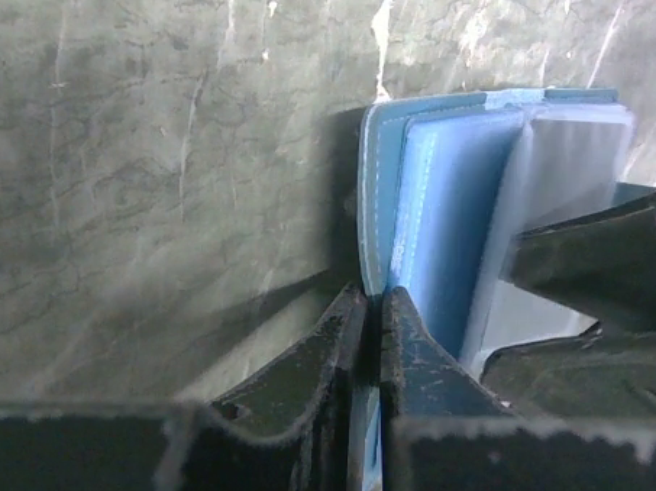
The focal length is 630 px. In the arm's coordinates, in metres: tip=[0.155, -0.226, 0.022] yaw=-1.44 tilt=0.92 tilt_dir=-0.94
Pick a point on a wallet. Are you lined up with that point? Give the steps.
Wallet: pixel (443, 196)
Going straight down, the gripper lands at: (328, 267)
Offset right in the image ≈ 0.026 m
Offset up in the image ≈ 0.017 m
Image right, in the arm's axes = (cos(yaw), sin(yaw)) = (cos(-1.44), sin(-1.44)) = (0.130, -0.991)
Image up, in the arm's axes = (-sin(yaw), cos(yaw)) = (0.991, 0.130)
Move = offset right × image right + offset up × image up = 0.026 × (0.130, -0.991) + 0.017 × (0.991, 0.130) = (0.020, -0.024) m
Goal = tip + move = (0.155, -0.226) + (0.020, -0.024) = (0.175, -0.250) m
Distance to move = √(0.020² + (-0.024)²) = 0.031 m
Lined up (within 0.02 m)? 0.031 ≥ 0.02, so no
